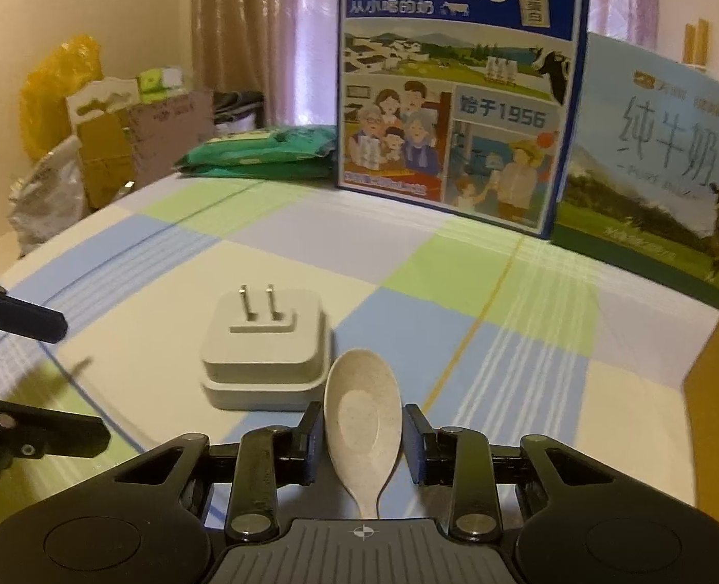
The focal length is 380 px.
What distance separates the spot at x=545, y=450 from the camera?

about 7.7 centimetres

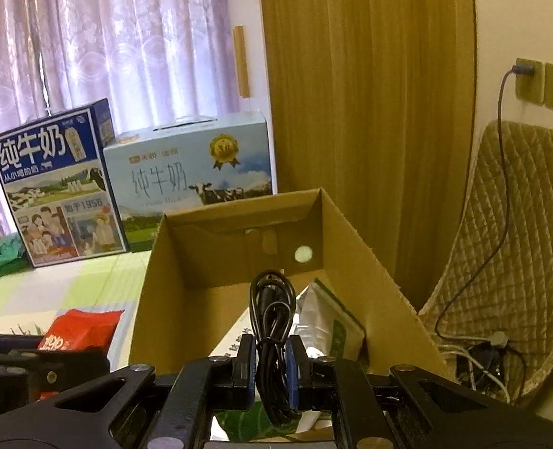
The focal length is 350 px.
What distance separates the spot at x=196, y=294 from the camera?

about 50.0 centimetres

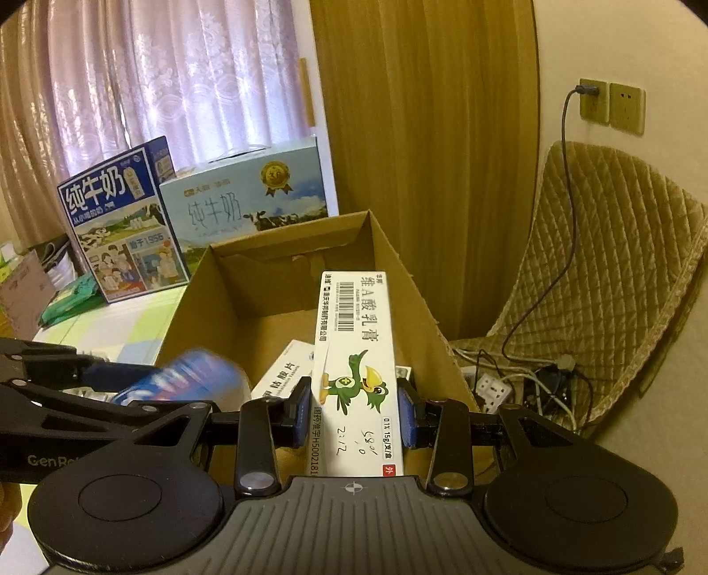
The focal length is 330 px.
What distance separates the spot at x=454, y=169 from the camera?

about 66.5 centimetres

